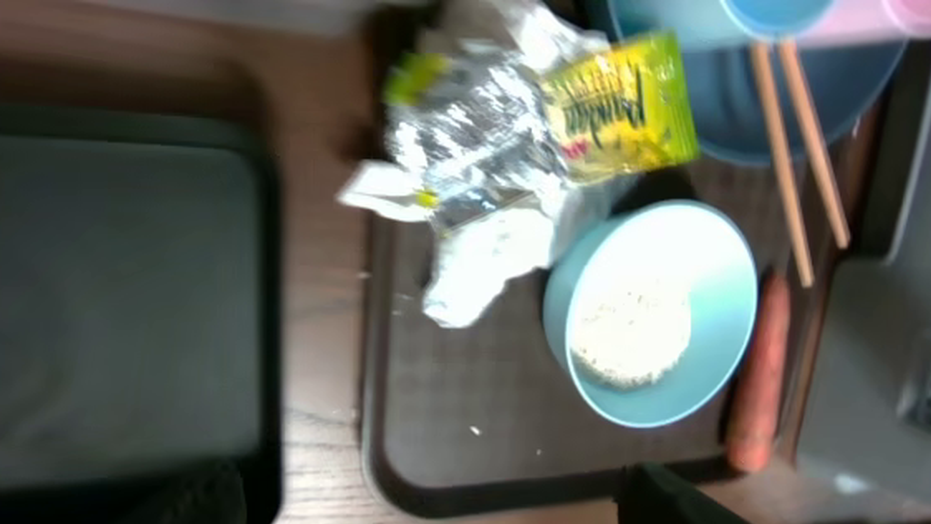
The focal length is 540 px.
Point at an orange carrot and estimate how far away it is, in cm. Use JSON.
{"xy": [757, 382], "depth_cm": 35.1}
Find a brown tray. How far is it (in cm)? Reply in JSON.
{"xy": [459, 413], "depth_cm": 30.8}
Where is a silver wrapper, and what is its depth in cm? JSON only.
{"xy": [494, 100], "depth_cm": 23.2}
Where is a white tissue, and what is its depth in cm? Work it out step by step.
Position in the image: (479, 272)
Edges: (423, 308), (542, 215)
Size in pixels = √((542 - 423)² + (308 - 215)²) = 151 px
Actual size ≈ 7.4 cm
Distance from the camera = focal length × actual size / size in pixels = 540 × 7.4 / 151 = 26.5 cm
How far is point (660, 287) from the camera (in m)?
0.312
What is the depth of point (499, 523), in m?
0.333
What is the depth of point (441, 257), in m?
0.272
